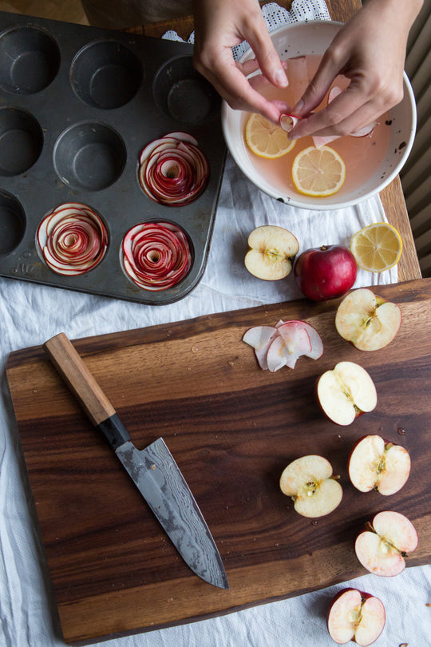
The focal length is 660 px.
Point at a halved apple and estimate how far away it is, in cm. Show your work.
Pixel: (367, 319)
Endpoints: (338, 307), (397, 331)
Apparent size = √((397 - 338)² + (331 - 307)²) = 64 px
Actual size ≈ 6.4 cm
Depth = focal length × actual size / apparent size = 660 × 6.4 / 64 = 66.0 cm
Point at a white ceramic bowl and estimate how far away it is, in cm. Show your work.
Pixel: (399, 126)
Endpoints: (249, 49), (385, 185)
Apparent size = √((385 - 249)² + (185 - 49)²) = 192 px
Actual size ≈ 18.7 cm
Depth = focal length × actual size / apparent size = 660 × 18.7 / 192 = 64.3 cm
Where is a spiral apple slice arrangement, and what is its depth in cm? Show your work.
Pixel: (173, 169)
Endpoints: (171, 205), (175, 132)
Apparent size = √((175 - 171)² + (205 - 132)²) = 73 px
Actual size ≈ 7.5 cm
Depth = focal length × actual size / apparent size = 660 × 7.5 / 73 = 67.8 cm
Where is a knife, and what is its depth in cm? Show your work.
Pixel: (144, 469)
Endpoints: (53, 337), (227, 586)
Apparent size = √((227 - 53)² + (586 - 337)²) = 304 px
Actual size ≈ 29.9 cm
Depth = focal length × actual size / apparent size = 660 × 29.9 / 304 = 64.9 cm
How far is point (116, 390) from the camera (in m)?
0.668
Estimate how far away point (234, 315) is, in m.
0.679
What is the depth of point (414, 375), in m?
0.672
